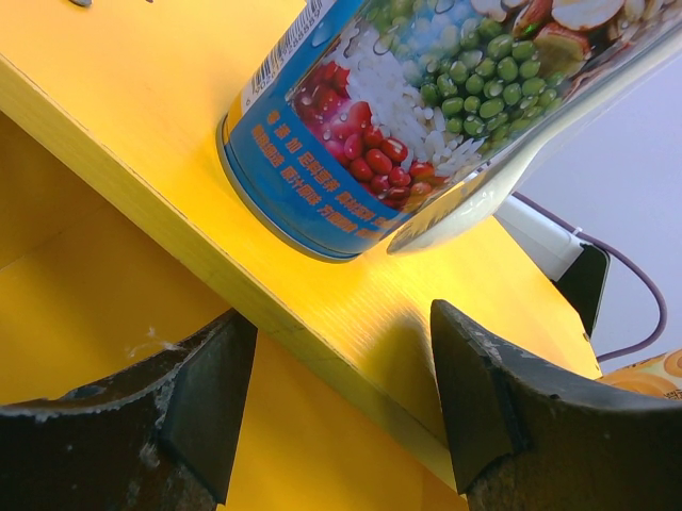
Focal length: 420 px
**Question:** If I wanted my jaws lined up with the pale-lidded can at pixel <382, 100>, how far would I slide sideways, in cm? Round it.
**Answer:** 1 centimetre to the right.

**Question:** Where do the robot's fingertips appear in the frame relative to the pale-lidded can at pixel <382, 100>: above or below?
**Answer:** In the frame, the robot's fingertips are below the pale-lidded can at pixel <382, 100>.

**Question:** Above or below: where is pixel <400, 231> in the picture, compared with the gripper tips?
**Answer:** In the picture, pixel <400, 231> is above the gripper tips.

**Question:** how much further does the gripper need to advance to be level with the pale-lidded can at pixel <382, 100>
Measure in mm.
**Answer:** 12 millimetres.

